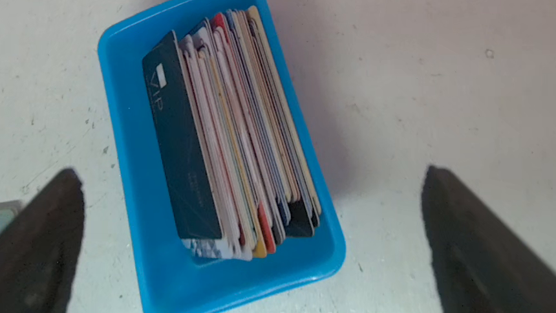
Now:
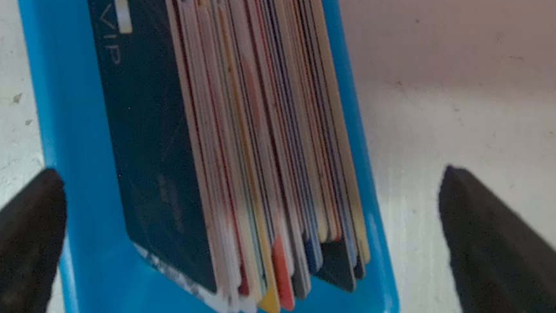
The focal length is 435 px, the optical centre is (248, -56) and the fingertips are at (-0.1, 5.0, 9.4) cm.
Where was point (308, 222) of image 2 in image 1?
[278, 189]
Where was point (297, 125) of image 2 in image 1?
[263, 124]
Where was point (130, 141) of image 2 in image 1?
[172, 161]
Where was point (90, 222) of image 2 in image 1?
[151, 225]
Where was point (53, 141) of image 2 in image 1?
[126, 167]
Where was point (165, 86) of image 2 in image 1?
[185, 113]
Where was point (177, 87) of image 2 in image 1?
[190, 111]
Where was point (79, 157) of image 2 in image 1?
[142, 178]
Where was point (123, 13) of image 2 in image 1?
[160, 74]
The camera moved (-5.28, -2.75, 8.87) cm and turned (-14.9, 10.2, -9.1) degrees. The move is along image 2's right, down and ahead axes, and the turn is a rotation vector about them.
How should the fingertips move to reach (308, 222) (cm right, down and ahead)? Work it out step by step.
Match in image 1: (278, 189)
Lens distortion: small
Corrected for the turn = (278, 189) rotated by (14.9, -10.2, 9.1) degrees = (174, 54)
Shift in y = 54 - 222 = -168 px
Pixels from centre = 54 - (-56) = 110 px
Depth = (focal length · move down - pixels from centre · move ahead) / shift = (435 · (-2.75) - 110 · 8.87) / (-168) = (-1196.25 - 975.7) / (-168) = -2171.95 / (-168) = 12.9 cm
Right of the camera ≈ 1.8 cm
Down from the camera ≈ 7.7 cm
Offset = (right, down, depth) - fingertips = (1.8, 7.7, 12.9) - (-0.1, 5.0, 9.4) = (1.9, 2.7, 3.5) cm
If I closed now, would that point be between the fingertips? no
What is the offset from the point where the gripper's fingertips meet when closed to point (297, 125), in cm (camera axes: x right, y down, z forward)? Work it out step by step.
Match in image 1: (263, 124)
Lens distortion: small
Corrected for the turn = (263, 124) rotated by (14.9, -10.2, 9.1) degrees = (168, -2)
Shift in x = 168 - 297 = -129 px
Pixels from centre = 168 - 248 = -80 px
Depth = (focal length · move right - pixels from centre · move ahead) / shift = (435 · (-5.28) - (-80) · 8.87) / (-129) = (-2296.8 - (-709.6)) / (-129) = -1587.2 / (-129) = 12.3 cm
Right of the camera ≈ 1.4 cm
Down from the camera ≈ 4.8 cm
Offset = (right, down, depth) - fingertips = (1.4, 4.8, 12.3) - (-0.1, 5.0, 9.4) = (1.5, -0.2, 2.9) cm
If I closed now, would that point be between the fingertips? no
